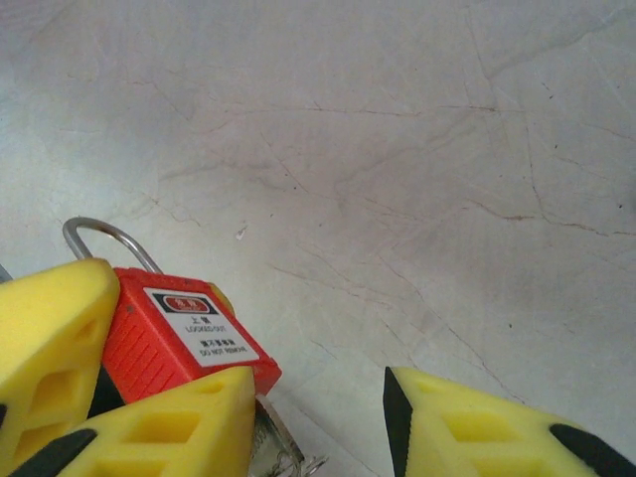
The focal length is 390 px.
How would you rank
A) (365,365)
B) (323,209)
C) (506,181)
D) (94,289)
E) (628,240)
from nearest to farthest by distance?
(94,289) → (628,240) → (506,181) → (365,365) → (323,209)

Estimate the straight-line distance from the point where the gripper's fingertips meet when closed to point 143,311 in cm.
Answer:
4.7

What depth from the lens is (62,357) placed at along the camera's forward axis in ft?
0.300

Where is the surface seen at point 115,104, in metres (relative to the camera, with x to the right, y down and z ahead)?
(-0.174, -0.119, 0.340)

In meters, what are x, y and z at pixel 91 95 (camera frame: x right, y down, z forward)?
(-0.207, -0.134, 0.361)

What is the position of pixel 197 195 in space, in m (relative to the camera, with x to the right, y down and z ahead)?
(-0.082, -0.032, 0.277)

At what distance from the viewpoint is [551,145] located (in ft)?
0.564

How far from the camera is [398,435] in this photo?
0.260 ft

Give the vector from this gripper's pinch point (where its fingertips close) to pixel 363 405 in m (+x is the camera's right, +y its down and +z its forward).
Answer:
(0.024, 0.051, 0.108)

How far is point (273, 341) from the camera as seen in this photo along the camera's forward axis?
0.763ft

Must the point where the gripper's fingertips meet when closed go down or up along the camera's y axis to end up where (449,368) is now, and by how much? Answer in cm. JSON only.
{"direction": "down", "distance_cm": 2.5}

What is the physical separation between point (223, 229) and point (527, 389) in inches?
7.62

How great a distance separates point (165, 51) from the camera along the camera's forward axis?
1.031 feet

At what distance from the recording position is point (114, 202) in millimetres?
325

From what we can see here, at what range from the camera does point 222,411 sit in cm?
6.9

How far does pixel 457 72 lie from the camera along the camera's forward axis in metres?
0.196

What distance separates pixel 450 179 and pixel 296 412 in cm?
15.2

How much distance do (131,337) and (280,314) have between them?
5.46 inches

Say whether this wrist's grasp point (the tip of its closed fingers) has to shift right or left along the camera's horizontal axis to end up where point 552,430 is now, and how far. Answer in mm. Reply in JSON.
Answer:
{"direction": "right", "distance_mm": 37}

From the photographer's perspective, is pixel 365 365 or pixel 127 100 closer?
pixel 365 365

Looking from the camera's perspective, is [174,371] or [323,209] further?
[323,209]

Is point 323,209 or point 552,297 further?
point 323,209

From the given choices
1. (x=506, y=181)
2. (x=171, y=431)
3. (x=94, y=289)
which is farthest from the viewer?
(x=506, y=181)

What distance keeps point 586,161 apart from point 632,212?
0.088 ft

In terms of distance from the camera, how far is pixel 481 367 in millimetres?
176

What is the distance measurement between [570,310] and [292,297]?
0.138 metres

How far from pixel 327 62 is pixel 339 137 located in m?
0.050
